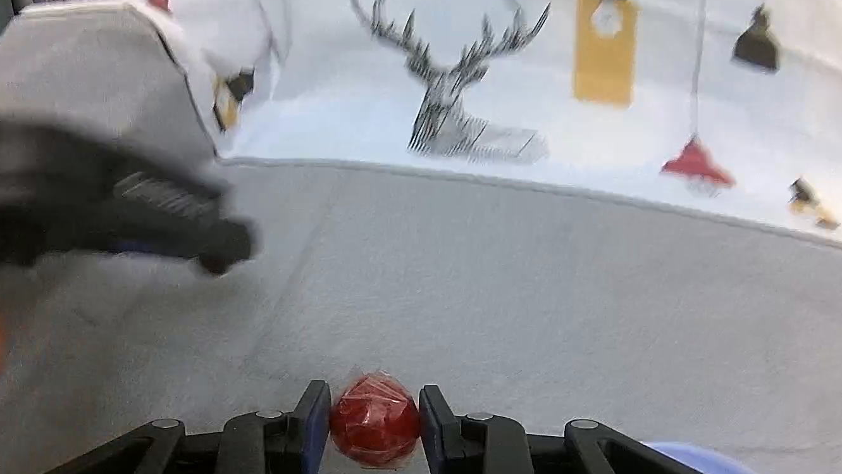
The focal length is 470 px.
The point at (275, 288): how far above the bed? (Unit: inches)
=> 0.0
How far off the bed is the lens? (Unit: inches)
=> 8.9
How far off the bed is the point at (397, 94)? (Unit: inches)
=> 0.7
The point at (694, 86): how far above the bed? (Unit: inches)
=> 2.5
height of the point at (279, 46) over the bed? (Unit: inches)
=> 2.7
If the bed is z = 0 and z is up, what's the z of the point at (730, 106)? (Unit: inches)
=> 2.2
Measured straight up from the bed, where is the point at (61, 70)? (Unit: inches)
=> 6.0
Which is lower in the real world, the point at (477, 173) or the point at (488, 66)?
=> point at (477, 173)
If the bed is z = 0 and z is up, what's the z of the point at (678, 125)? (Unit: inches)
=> 1.0
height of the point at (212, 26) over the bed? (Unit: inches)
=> 4.6
